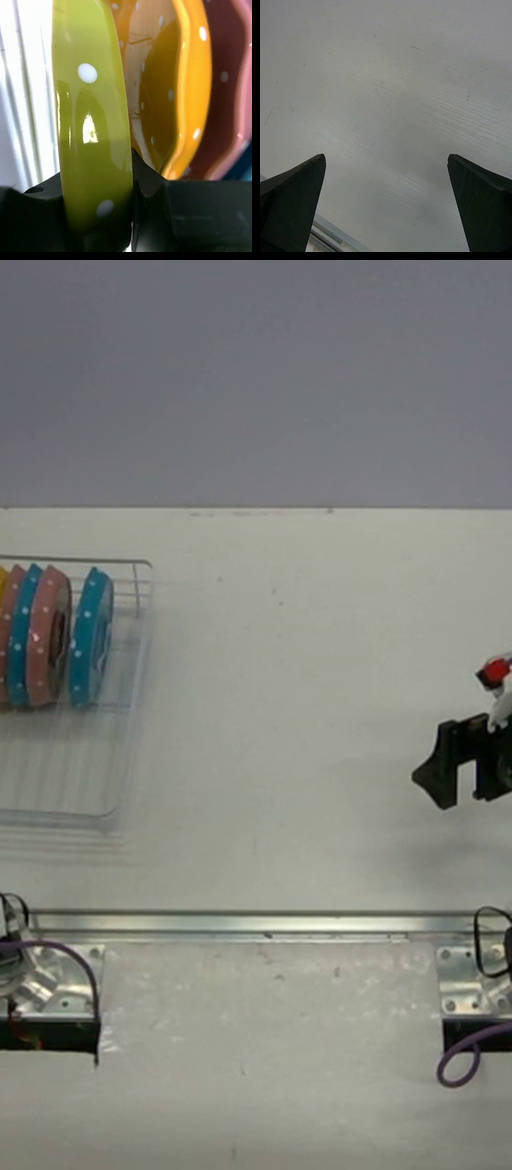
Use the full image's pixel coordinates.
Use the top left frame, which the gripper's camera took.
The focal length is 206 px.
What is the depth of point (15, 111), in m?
0.287
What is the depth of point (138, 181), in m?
0.085
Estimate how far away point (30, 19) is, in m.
0.250
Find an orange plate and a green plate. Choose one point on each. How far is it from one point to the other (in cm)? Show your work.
Orange plate: at (189, 89), depth ~ 9.1 cm
Green plate: at (89, 105), depth ~ 6.5 cm
Difference in the image plane ~ 4.2 cm
Depth difference = 9.1 - 6.5 = 2.6 cm
Total distance = sqrt(difference in the image plane**2 + depth difference**2) = sqrt(4.2**2 + 2.6**2) = 4.9 cm
